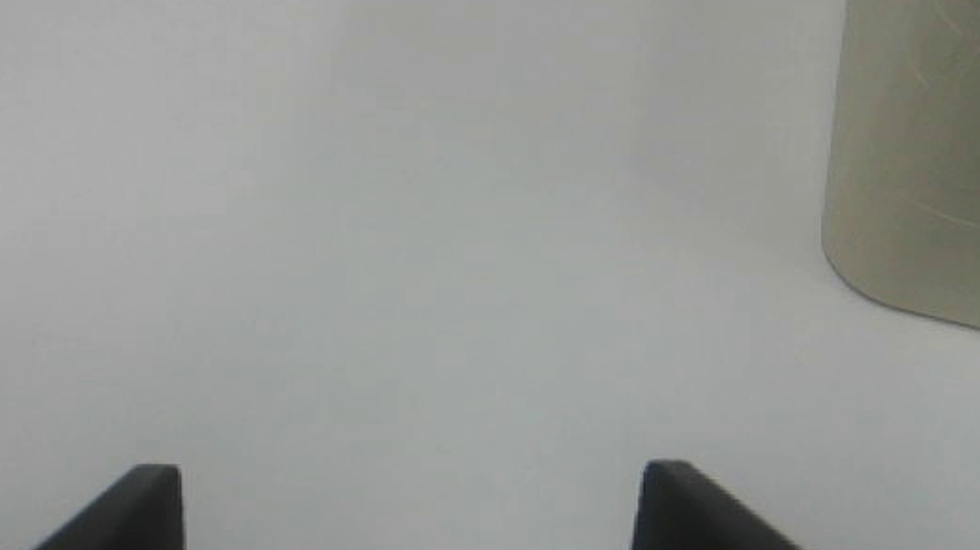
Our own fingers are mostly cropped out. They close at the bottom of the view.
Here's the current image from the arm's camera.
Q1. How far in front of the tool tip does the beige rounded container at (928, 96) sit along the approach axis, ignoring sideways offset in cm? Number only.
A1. 20.1

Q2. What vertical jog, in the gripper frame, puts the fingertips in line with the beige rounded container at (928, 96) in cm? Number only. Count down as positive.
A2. -2.1

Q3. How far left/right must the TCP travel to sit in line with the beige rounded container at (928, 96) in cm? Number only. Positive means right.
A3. +17.2

